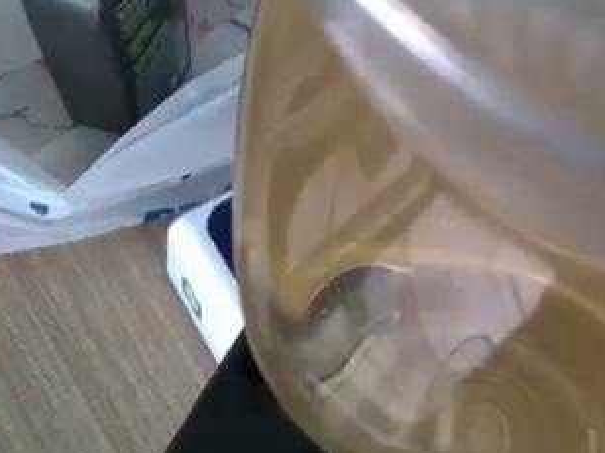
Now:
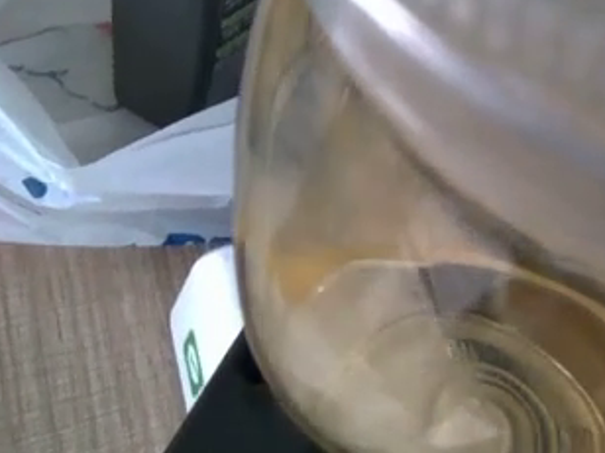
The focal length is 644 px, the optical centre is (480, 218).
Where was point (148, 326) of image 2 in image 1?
[153, 280]
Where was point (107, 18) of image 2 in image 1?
[39, 55]
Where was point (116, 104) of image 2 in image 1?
[73, 122]
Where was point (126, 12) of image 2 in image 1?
[55, 56]
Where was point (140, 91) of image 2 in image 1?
[89, 112]
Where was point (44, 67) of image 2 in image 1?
[8, 109]
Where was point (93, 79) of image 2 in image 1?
[47, 106]
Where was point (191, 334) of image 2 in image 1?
[184, 278]
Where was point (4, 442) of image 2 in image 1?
[83, 378]
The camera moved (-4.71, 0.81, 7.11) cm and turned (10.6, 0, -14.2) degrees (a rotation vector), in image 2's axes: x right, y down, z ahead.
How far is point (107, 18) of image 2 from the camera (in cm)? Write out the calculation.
Match in image 1: (39, 55)
Lens distortion: too large to triangulate
Depth ≈ 25.7 cm
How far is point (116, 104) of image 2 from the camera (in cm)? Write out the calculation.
Match in image 1: (73, 122)
Lens distortion: small
Corrected for the turn = (73, 122) rotated by (-10.6, 0, 14.2) degrees = (103, 146)
Disparity in y = 146 - 104 = 42 px
Pixels from centre = 146 - 218 = -72 px
Depth = (focal length * move down - pixels from centre * move ahead) / disparity = (644 * 0.81 - (-72) * 7.11) / 42 = (521.64 - (-511.92)) / 42 = 1033.56 / 42 = 24.6 cm
